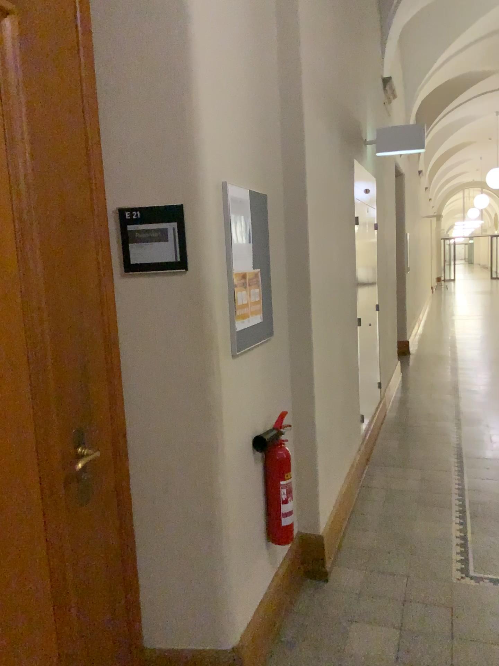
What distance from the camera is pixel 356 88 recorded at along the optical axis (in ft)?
12.7

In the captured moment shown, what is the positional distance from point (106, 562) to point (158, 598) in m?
0.29

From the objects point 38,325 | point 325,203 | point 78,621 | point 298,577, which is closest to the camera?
point 38,325

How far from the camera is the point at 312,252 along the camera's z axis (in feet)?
8.85

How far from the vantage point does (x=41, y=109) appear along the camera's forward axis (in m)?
1.49

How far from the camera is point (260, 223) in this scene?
7.29 feet

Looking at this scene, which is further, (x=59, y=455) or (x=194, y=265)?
(x=194, y=265)

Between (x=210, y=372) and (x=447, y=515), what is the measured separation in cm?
211

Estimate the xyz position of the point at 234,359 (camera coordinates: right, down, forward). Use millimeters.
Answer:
(-54, 123, 2041)

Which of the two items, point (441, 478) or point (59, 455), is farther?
point (441, 478)

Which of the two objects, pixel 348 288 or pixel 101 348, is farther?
pixel 348 288

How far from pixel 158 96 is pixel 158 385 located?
91 cm

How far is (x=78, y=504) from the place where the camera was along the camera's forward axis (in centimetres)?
162

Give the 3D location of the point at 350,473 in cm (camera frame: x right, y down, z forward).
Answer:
(64, 92, 344)

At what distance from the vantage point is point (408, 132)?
426cm

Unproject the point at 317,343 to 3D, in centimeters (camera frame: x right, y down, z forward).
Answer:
(35, 9, 285)

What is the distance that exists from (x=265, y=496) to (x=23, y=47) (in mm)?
1739

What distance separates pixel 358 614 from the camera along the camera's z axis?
239cm

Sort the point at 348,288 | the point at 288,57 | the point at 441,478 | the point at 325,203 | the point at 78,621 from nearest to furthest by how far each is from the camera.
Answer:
the point at 78,621, the point at 288,57, the point at 325,203, the point at 348,288, the point at 441,478

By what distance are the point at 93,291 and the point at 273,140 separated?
3.72ft

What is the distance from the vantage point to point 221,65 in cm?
189

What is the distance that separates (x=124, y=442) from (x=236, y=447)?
1.38ft

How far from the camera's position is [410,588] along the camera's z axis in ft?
8.34
